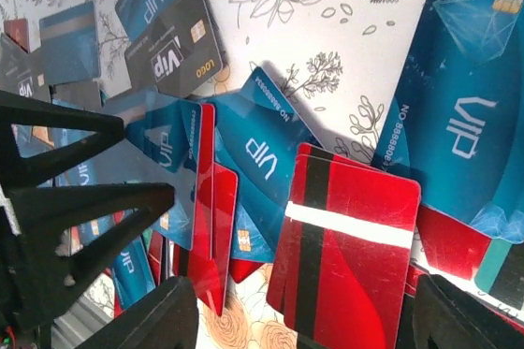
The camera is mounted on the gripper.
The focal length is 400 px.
Scanning this photo from top to bottom, which do you reach first, the blue VIP card at pixel <516, 12> or the blue chip card at pixel <260, 127>?
the blue VIP card

If the robot's leftward approach in the camera view was meant to end in line with the blue VIP card at pixel <516, 12>, which error did it make, stopped short or overshot?
overshot

In standard pixel coordinates, does the blue VIP card at pixel <516, 12> have a smaller x-coordinate than the blue chip card at pixel <260, 127>?
no

Sorting objects by depth in ascending order, with depth measured from the camera, which comes last, the blue chip card at pixel <260, 127> or the blue VIP card at pixel <516, 12>?
the blue chip card

